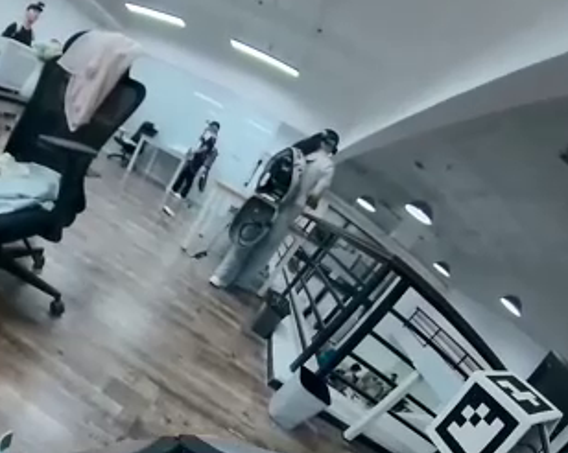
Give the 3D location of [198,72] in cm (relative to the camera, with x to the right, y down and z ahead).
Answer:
(-152.7, -323.6, 550.5)

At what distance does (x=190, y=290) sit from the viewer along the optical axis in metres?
1.984

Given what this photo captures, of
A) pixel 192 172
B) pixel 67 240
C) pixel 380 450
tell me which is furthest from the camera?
pixel 192 172

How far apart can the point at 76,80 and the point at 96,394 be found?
125.1 centimetres

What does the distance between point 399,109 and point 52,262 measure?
3398 millimetres

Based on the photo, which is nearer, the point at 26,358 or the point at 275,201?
the point at 26,358

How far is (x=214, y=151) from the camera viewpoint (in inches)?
213.61

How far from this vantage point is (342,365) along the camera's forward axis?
5.681 feet

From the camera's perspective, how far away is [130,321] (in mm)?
1191

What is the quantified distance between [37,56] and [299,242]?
246.7 cm

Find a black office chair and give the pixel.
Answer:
[69, 172]

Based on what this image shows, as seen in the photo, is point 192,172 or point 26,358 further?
point 192,172

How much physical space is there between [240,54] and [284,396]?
6.121 meters

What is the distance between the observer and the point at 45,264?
1.107 metres

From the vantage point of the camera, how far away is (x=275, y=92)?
575.7 centimetres

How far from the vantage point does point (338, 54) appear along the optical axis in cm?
485.3

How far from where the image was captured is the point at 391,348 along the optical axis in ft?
5.683

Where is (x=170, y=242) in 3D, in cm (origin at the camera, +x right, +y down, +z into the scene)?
(-111.6, 12.9, 266.7)
